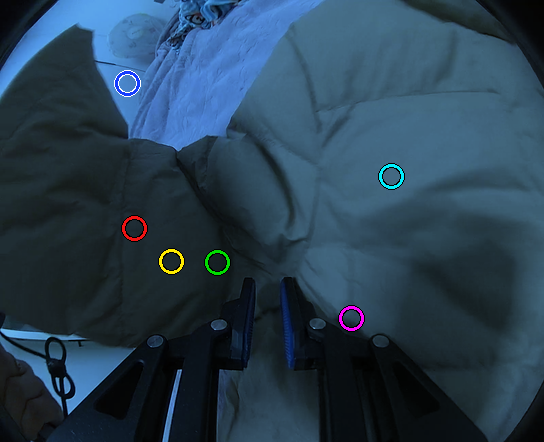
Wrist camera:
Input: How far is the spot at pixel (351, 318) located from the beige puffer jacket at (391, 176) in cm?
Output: 6.0 cm
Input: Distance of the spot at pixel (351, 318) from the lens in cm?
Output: 8.1 cm
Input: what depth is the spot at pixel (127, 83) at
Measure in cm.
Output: 106.3 cm
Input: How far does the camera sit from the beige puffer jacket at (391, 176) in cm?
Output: 6.1 cm
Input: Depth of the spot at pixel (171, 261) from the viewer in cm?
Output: 11.3 cm
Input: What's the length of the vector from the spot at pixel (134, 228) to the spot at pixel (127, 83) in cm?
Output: 183.7 cm
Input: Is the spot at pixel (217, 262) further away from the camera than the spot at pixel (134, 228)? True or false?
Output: True
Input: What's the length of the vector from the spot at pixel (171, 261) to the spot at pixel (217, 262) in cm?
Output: 3.1 cm
